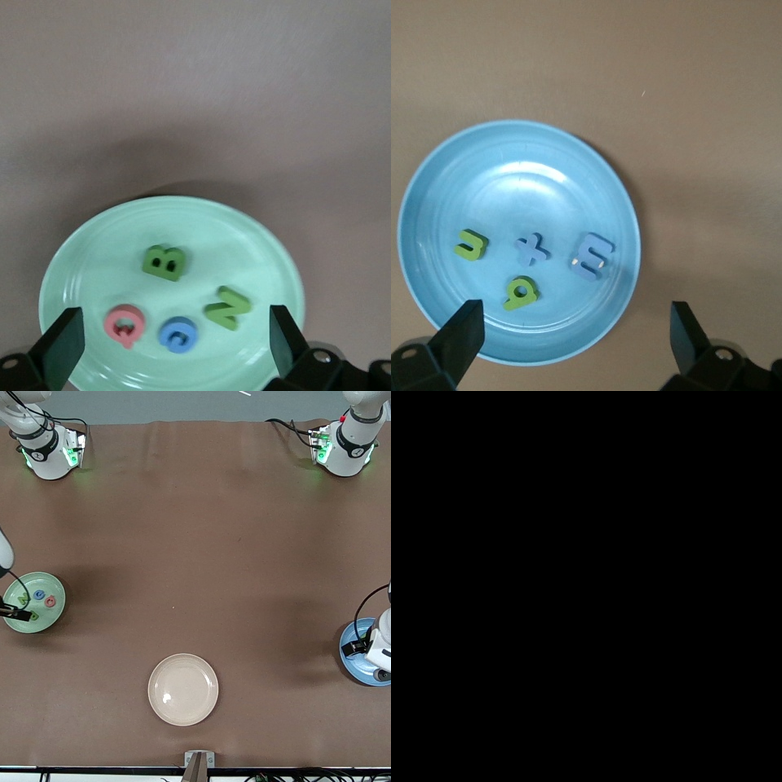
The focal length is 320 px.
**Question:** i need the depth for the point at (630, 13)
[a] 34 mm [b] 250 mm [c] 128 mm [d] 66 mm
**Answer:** [b]

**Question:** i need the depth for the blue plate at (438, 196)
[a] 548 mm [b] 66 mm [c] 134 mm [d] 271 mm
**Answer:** [d]

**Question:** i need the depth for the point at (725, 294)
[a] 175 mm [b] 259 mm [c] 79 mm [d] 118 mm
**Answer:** [b]

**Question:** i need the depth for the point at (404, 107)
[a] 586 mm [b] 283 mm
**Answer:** [b]

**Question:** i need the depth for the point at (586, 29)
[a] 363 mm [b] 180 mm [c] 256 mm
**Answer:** [c]

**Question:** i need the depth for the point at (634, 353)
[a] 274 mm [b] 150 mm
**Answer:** [a]

